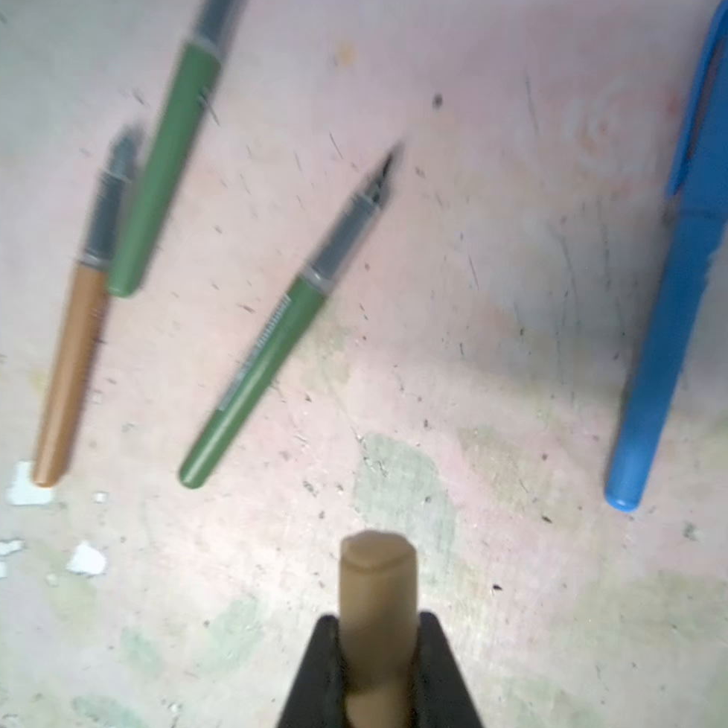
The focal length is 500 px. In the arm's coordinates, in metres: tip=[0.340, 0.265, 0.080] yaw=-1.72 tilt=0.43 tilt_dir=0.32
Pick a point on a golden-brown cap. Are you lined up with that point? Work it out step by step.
Golden-brown cap: at (377, 580)
Where the gripper would land: (368, 635)
Error right in the picture ~ 0.004 m
Error up in the picture ~ 0.016 m
Picture right, in the arm's axes = (cos(yaw), sin(yaw)) = (cos(-1.72), sin(-1.72)) = (-0.149, -0.989)
Picture up, in the arm's axes = (-sin(yaw), cos(yaw)) = (0.989, -0.149)
Move = error right * picture right + error up * picture up = 0.004 * (-0.149, -0.989) + 0.016 * (0.989, -0.149) = (0.015, -0.006) m
Target = tip + move = (0.340, 0.265) + (0.015, -0.006) = (0.355, 0.259) m
Distance to move = sqrt(0.015**2 + (-0.006)**2) = 0.016 m
Lined up (within 0.02 m)? 0.016 < 0.02, so yes
